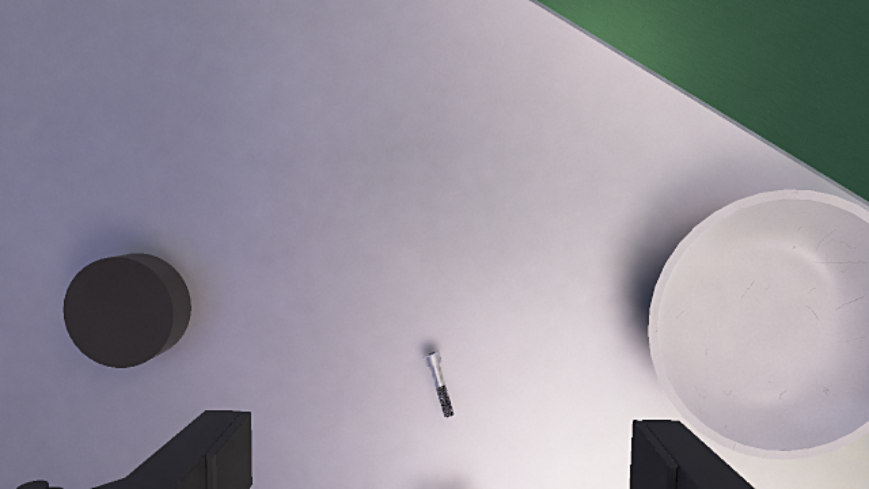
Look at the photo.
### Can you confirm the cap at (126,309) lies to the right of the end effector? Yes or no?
No.

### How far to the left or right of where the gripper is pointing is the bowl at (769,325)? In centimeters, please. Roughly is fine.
12 cm to the right.

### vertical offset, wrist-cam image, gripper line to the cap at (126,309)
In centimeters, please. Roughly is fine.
2 cm up.

